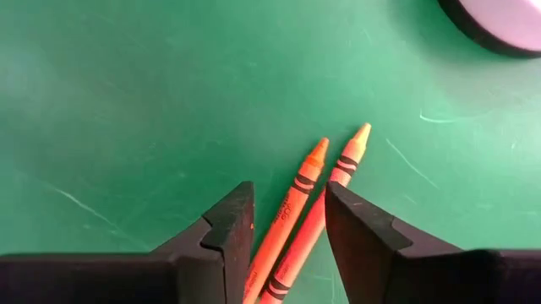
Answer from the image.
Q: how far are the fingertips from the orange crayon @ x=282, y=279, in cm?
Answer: Approximately 3.8 centimeters
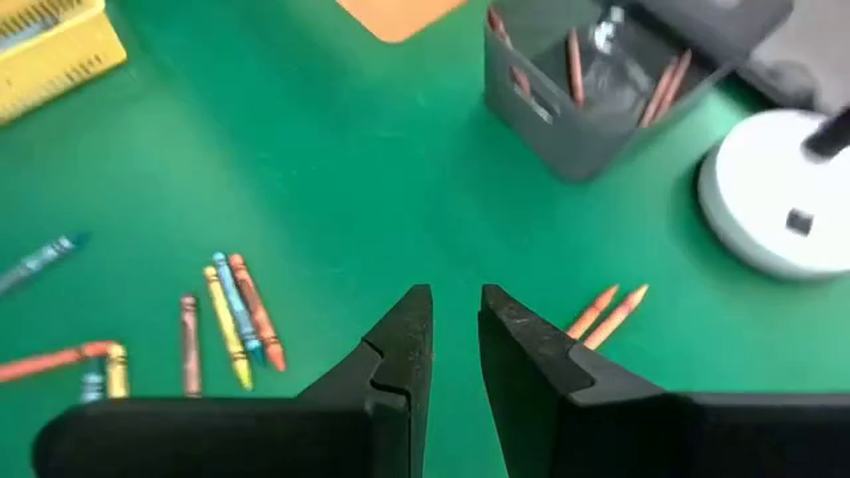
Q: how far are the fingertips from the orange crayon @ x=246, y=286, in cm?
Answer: Approximately 23.8 centimeters
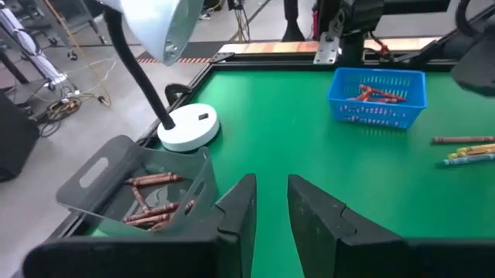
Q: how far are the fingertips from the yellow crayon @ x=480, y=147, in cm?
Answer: Approximately 42.0 centimeters
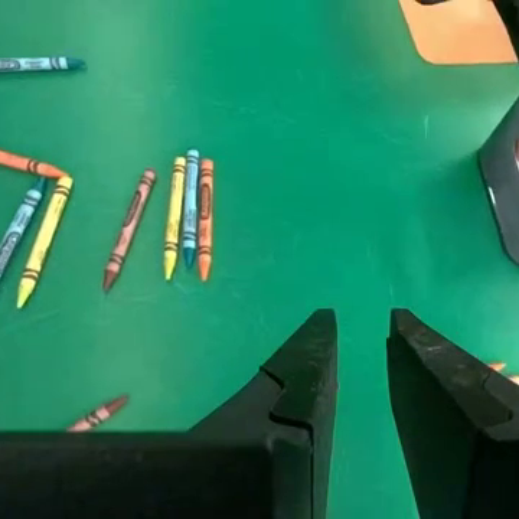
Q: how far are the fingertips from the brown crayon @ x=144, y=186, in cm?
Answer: Approximately 27.0 centimeters
